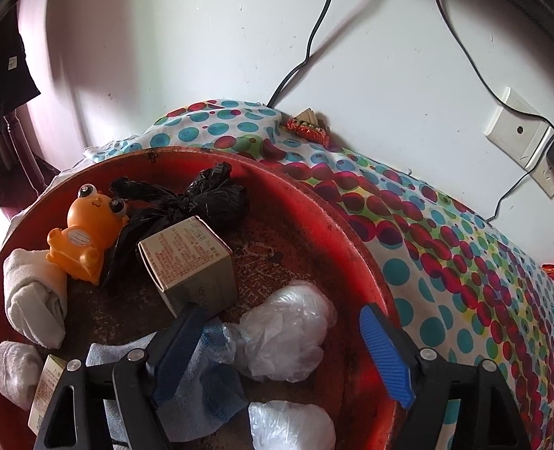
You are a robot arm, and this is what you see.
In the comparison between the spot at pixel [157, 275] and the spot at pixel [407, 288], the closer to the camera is the spot at pixel [157, 275].
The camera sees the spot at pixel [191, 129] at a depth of 260 mm.
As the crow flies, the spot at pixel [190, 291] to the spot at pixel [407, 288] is 167 mm.
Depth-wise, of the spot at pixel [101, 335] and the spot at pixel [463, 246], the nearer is the spot at pixel [101, 335].
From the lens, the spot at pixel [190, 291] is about 114 mm away.
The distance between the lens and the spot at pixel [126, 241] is 133 mm.
